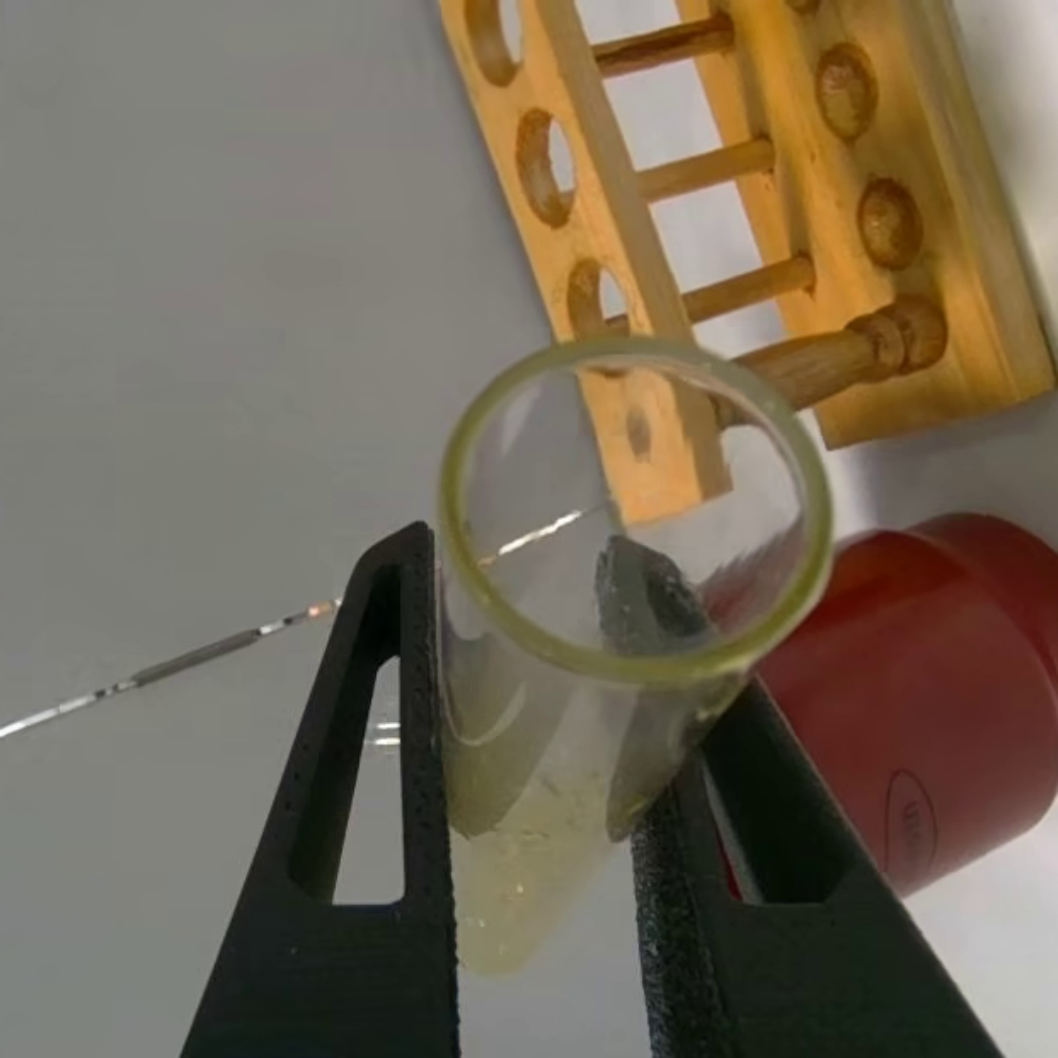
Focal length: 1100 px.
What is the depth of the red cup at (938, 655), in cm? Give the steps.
Actual size ≈ 7.0 cm
Endpoints: (863, 537), (1040, 816)
Apparent size = sqrt((1040 - 863)^2 + (816 - 537)^2) = 330 px
Depth = focal length * actual size / apparent size = 1100 * 7.0 / 330 = 23.3 cm
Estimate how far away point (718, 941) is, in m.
0.078
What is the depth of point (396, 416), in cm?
42.0
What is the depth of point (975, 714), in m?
0.222
